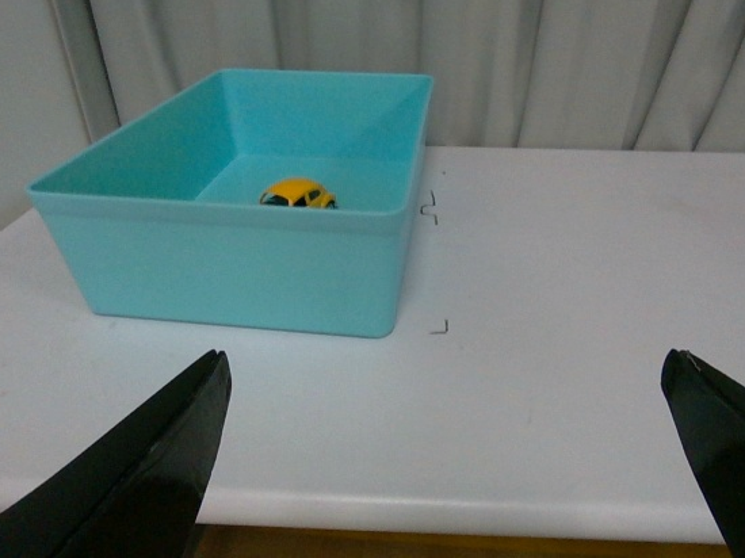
What distance is the yellow beetle toy from the robot's fingertips? Answer in a sentence.

Distance is 41 cm.

How far away is the turquoise bin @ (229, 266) from the hand's fingertips? Answer in a sentence.

I'd put it at 28 cm.

